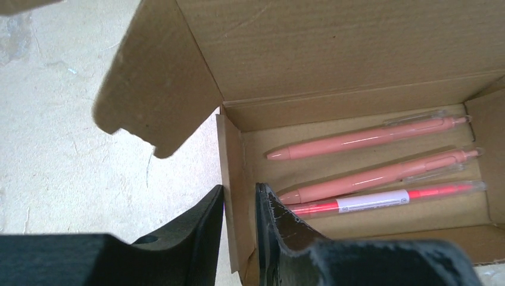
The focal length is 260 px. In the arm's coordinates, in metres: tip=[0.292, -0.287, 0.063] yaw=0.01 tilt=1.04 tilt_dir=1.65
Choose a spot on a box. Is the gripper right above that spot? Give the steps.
Box: pixel (312, 68)
Where the gripper would land: (248, 188)
Error right in the picture ≈ 0.038 m
Error up in the picture ≈ 0.054 m
Picture right, in the arm's axes = (cos(yaw), sin(yaw)) = (cos(0.01), sin(0.01)) = (1.000, 0.010)
Picture up, in the arm's axes = (-sin(yaw), cos(yaw)) = (-0.010, 1.000)
Move = error right × picture right + error up × picture up = 0.038 × (1.000, 0.010) + 0.054 × (-0.010, 1.000) = (0.037, 0.054) m
Target = tip + move = (0.292, -0.287) + (0.037, 0.054) = (0.329, -0.233) m
Length of the move = √(0.037² + 0.054²) = 0.065 m
Lined up (within 0.02 m)? 0.065 ≥ 0.02, so no
